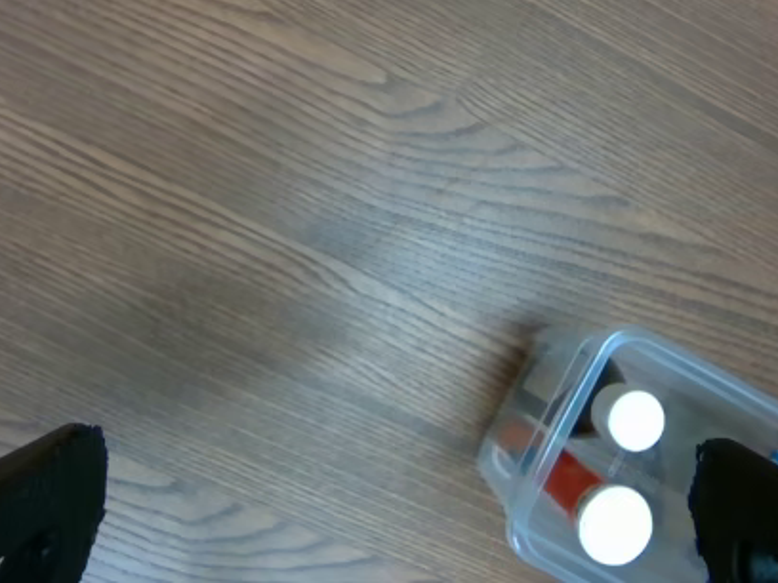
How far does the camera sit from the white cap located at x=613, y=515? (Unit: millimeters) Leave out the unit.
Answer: 273
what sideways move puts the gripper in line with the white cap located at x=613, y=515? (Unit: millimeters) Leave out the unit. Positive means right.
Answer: +95
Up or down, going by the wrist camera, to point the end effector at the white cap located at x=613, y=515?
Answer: down
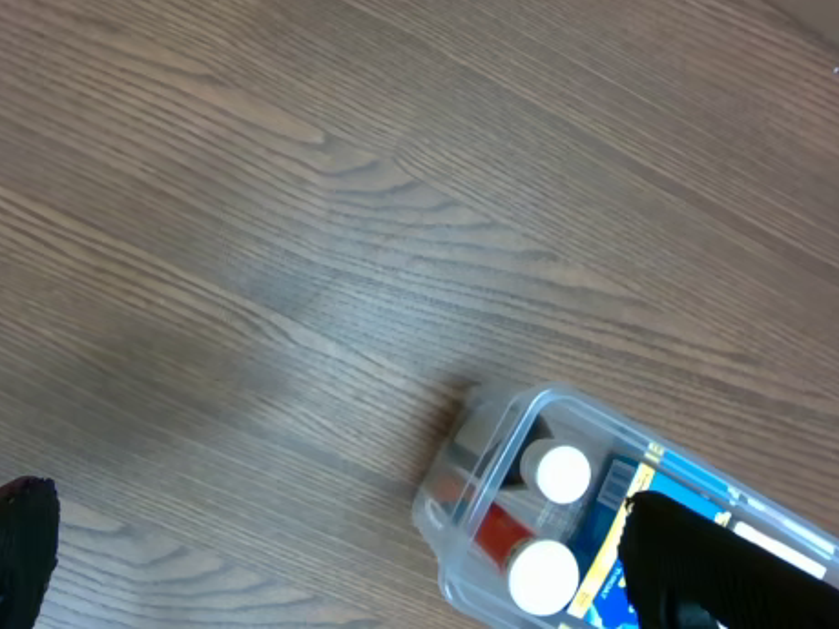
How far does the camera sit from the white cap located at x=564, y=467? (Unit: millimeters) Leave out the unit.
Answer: 300
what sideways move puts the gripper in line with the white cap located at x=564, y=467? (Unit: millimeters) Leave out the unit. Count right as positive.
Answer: +115
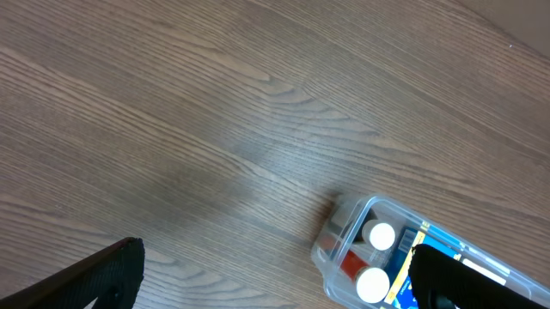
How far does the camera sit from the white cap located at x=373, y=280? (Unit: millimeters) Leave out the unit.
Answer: 273
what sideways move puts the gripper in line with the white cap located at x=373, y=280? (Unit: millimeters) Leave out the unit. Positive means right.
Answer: +95
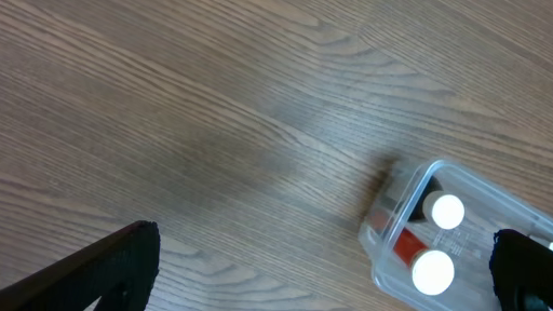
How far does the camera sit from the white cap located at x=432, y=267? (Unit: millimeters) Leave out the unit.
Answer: 272
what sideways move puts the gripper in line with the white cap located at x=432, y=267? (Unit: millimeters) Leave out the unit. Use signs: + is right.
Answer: +84
